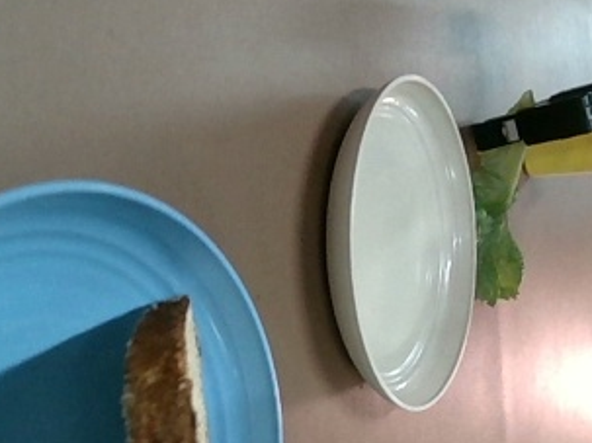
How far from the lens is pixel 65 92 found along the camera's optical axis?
0.839 feet

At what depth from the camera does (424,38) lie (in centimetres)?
54.9

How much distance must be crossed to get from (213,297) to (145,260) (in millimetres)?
37

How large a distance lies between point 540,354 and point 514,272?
22.8cm

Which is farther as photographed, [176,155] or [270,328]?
[270,328]

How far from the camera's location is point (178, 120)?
1.001 ft

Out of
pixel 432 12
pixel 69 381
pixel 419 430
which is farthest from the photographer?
pixel 432 12

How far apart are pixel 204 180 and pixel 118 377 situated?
9.6 cm

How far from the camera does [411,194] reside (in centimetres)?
50.3

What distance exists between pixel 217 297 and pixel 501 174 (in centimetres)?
40.1

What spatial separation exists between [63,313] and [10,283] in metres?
0.023

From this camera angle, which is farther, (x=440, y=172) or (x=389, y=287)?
(x=440, y=172)

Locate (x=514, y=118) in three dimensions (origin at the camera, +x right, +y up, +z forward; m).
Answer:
(0.176, 0.082, 0.613)

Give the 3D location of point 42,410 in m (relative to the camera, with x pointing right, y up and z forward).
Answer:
(-0.077, -0.058, 0.228)

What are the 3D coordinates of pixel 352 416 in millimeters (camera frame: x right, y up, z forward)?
(33, -113, 427)

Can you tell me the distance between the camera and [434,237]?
0.530 metres

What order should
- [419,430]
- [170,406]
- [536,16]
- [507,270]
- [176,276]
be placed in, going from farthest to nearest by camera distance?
[536,16] > [507,270] > [419,430] > [176,276] > [170,406]

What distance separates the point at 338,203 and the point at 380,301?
8.5cm

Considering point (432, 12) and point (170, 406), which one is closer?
point (170, 406)

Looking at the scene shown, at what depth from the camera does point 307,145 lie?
39.5 cm

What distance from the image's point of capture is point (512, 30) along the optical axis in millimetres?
765

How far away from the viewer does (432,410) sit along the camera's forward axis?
1.770 feet

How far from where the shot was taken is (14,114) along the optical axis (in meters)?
0.237
